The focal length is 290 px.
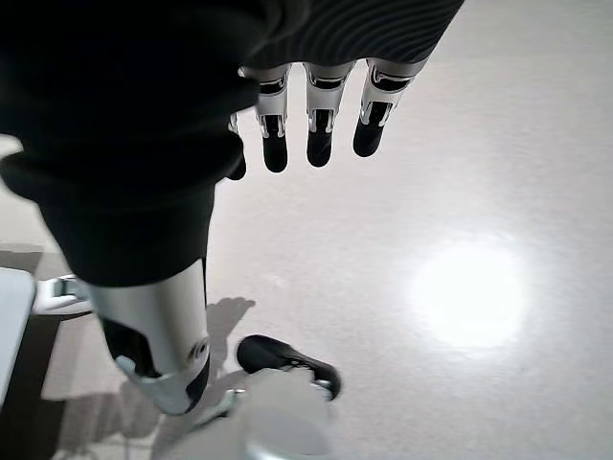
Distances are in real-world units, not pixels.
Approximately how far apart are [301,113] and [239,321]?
19.04 inches

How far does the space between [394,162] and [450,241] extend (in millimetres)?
195

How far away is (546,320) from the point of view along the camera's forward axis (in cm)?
50.8

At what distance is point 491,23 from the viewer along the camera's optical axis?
668mm

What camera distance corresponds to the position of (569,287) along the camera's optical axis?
52.0 cm

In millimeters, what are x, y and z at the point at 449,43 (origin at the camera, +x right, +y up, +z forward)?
(338, 437, 671)

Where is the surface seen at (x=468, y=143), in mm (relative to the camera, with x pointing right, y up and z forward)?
(342, 186, 604)

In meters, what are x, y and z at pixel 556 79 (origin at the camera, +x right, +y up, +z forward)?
(0.533, 0.325, 0.607)

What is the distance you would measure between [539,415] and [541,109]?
0.57m

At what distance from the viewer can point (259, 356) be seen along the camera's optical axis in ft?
1.72

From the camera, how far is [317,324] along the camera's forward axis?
550 mm

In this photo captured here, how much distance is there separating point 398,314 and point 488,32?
2.193 ft

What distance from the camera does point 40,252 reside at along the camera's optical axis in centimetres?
63.4

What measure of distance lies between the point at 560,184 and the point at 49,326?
1104 mm

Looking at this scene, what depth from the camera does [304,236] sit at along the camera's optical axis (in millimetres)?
603

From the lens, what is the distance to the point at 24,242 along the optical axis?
25.37 inches

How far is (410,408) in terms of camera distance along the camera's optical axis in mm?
491

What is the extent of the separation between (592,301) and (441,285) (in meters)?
0.25
